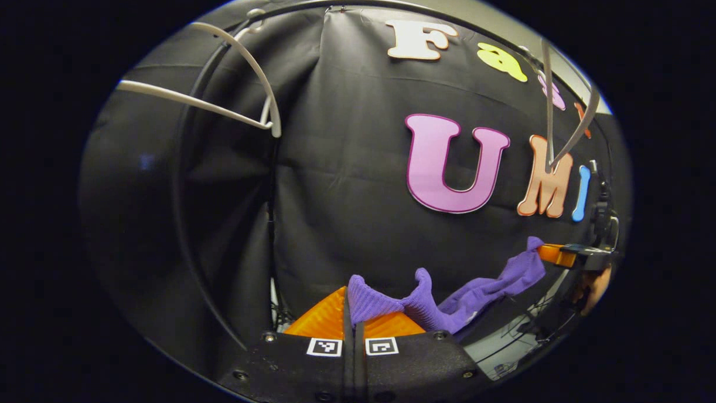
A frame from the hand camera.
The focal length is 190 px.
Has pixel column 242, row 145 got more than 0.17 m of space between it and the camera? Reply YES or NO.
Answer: YES
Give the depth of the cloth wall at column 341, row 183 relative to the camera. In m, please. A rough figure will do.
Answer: 0.46 m
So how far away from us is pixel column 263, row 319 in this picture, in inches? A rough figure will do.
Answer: 17 in
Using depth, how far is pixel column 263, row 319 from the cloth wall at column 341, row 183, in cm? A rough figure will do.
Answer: 56 cm
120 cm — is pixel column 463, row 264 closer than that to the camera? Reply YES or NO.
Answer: YES
